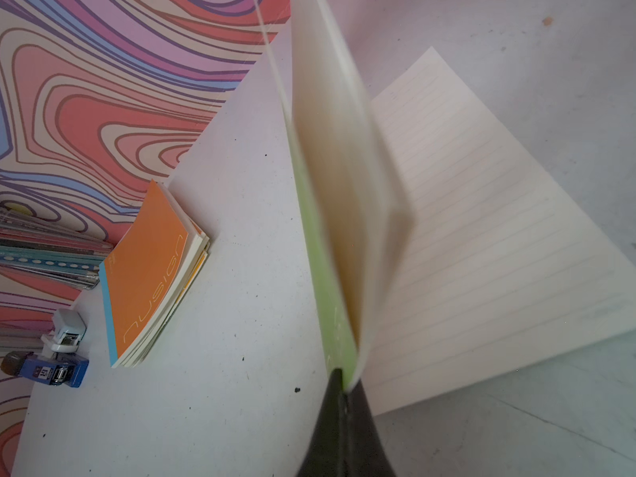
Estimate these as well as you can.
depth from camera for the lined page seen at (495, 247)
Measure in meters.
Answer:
Looks like 0.133 m.
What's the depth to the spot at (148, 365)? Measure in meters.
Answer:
Close to 0.310 m.
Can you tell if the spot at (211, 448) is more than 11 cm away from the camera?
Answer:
Yes
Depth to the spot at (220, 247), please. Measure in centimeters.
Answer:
Maybe 30.0 cm.
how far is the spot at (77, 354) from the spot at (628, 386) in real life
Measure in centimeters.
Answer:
~60.7 cm
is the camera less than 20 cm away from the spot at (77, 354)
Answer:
No
